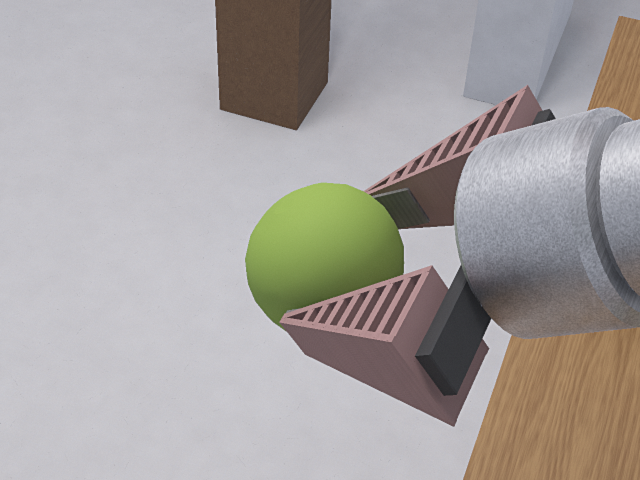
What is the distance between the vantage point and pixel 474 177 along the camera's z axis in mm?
337

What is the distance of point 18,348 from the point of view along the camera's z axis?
1700 millimetres

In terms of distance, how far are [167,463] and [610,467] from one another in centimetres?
100.7

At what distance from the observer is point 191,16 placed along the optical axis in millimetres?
2386

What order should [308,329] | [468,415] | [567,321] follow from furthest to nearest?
[468,415] → [308,329] → [567,321]

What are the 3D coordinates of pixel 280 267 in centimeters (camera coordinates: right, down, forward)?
(-1.5, 1.0, 39.1)

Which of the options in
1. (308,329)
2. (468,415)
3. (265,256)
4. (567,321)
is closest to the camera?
(567,321)

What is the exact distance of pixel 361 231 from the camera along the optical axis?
1.284 ft

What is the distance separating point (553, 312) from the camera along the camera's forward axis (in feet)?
1.07

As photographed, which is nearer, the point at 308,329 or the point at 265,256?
the point at 308,329

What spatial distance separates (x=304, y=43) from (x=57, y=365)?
756 millimetres

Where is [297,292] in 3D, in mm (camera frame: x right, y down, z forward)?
(-8, 19, 390)

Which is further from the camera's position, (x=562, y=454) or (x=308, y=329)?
(x=562, y=454)

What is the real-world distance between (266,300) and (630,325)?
0.453ft

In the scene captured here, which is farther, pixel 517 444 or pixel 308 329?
pixel 517 444

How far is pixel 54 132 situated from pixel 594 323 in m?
1.87

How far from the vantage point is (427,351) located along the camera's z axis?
323mm

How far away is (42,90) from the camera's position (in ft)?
7.14

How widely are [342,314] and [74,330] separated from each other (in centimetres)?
143.0

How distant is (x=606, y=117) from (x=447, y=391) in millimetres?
98

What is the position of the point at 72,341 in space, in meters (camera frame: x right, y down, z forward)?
(-0.400, 0.164, 1.714)

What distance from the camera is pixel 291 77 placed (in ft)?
6.63

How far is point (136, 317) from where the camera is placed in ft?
5.76
